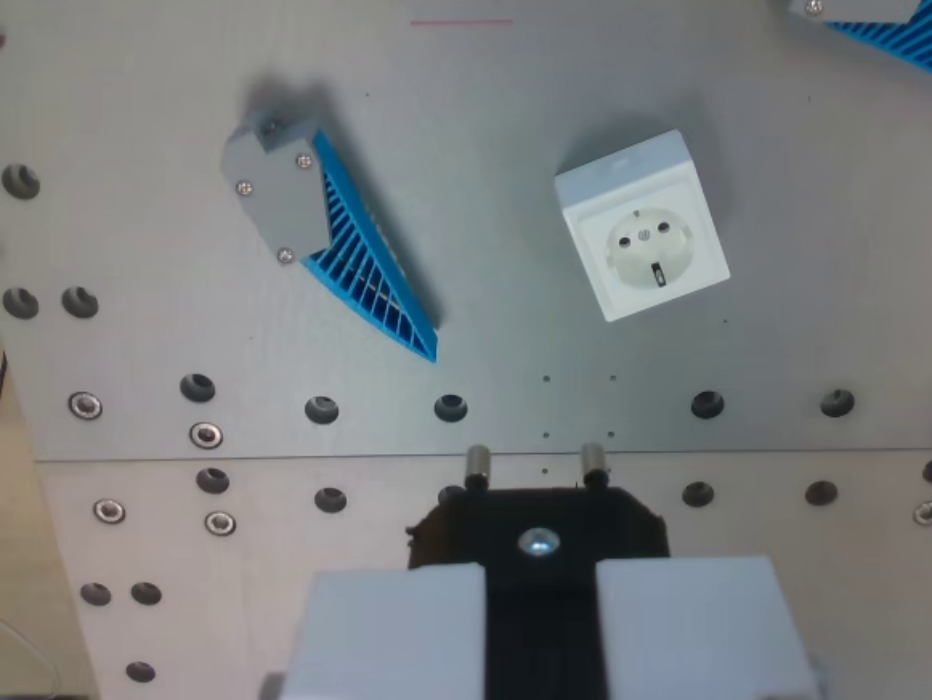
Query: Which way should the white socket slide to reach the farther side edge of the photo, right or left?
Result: Left.
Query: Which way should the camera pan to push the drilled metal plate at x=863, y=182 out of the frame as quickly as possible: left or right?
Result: Left.
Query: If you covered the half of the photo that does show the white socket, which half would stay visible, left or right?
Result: Left.
